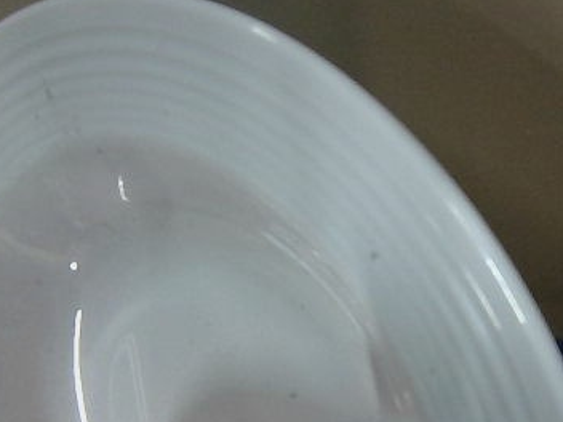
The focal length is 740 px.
In terms of depth, which comes first from the camera: pixel (154, 365) or pixel (543, 352)? Return JSON. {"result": "pixel (543, 352)"}
Estimate the real-world distance between pixel (288, 334) and pixel (154, 365). In inches, please. Return JSON. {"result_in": 1.9}
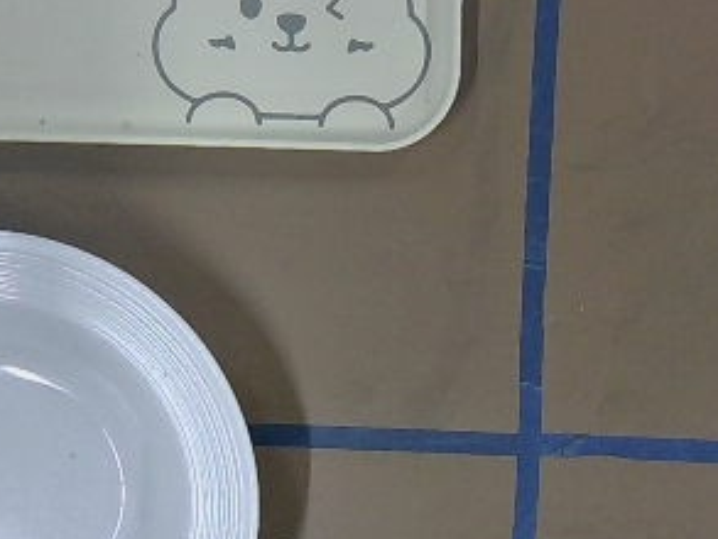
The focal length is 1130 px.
Estimate the real-world distance between pixel (442, 35) and pixel (334, 180). In inches, please. Return JSON. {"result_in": 3.0}
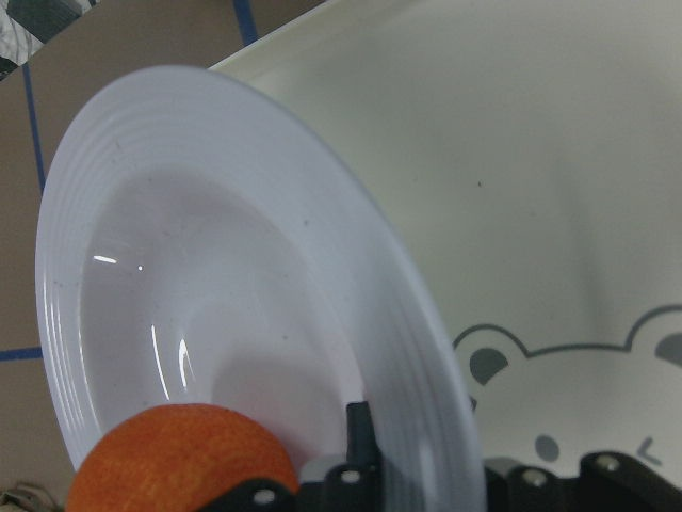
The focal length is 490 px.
Estimate the real-world distance between pixel (540, 401) and pixel (258, 402). In inches, please. Return JSON. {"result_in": 4.4}
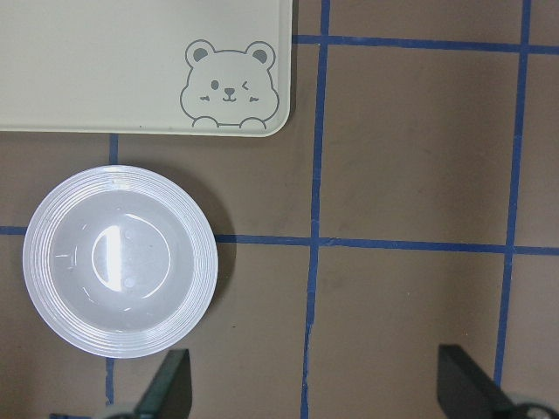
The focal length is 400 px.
Estimate the real-world distance between pixel (97, 248) and pixel (173, 303). In inches, please. Return JSON. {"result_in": 4.5}
